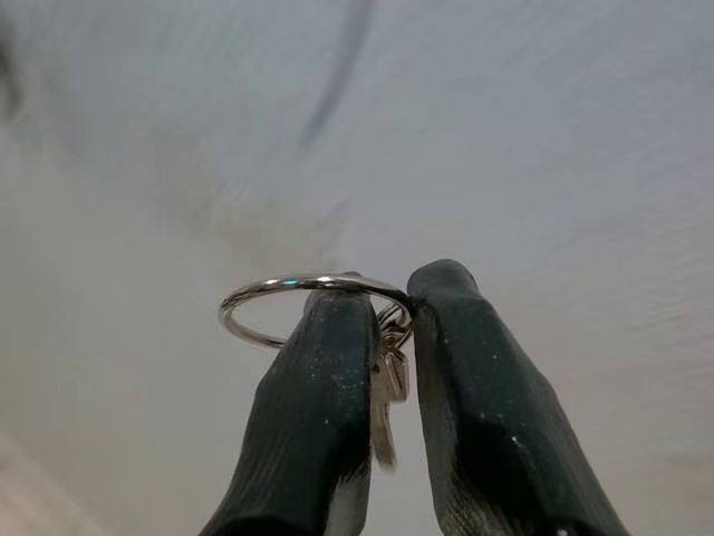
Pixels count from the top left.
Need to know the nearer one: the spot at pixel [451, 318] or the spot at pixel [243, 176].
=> the spot at pixel [451, 318]
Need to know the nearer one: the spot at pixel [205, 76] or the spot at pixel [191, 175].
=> the spot at pixel [205, 76]
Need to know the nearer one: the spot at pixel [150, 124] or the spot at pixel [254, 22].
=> the spot at pixel [254, 22]
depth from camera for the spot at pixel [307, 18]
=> 15 cm
